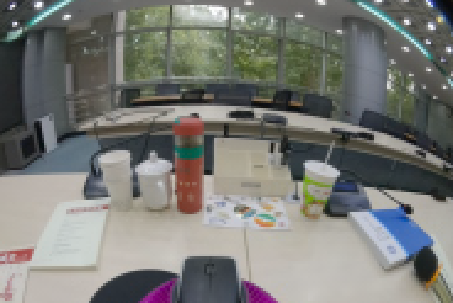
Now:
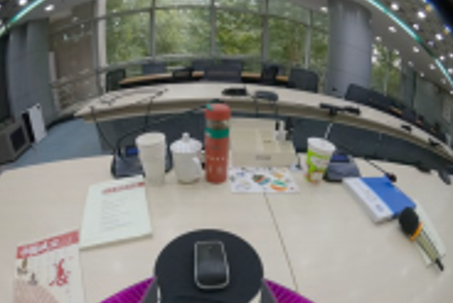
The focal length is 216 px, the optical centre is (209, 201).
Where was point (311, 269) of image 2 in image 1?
out of view
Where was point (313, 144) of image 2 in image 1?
[311, 168]
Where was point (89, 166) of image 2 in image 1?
[68, 182]
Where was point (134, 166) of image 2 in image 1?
[101, 186]
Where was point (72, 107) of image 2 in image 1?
[86, 121]
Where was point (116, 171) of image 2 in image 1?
[87, 190]
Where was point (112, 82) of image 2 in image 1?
[125, 100]
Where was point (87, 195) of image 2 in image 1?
[53, 213]
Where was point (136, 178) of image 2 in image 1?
[103, 200]
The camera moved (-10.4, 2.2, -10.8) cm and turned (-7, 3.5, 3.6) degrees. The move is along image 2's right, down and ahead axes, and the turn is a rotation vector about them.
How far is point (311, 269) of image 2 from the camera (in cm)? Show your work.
In image 1: out of view, so can't triangulate
Estimated depth ≈ 39.6 cm
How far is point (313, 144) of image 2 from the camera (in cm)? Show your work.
In image 1: (311, 168)
Lens distortion: too large to triangulate
Estimated depth ≈ 56.7 cm
